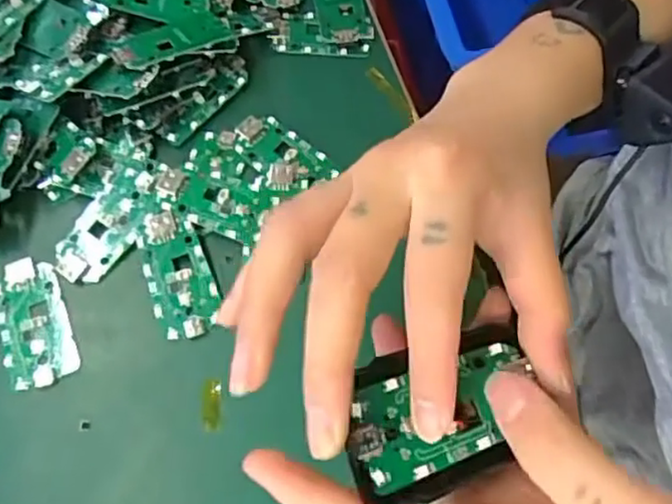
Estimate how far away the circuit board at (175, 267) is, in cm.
32.9
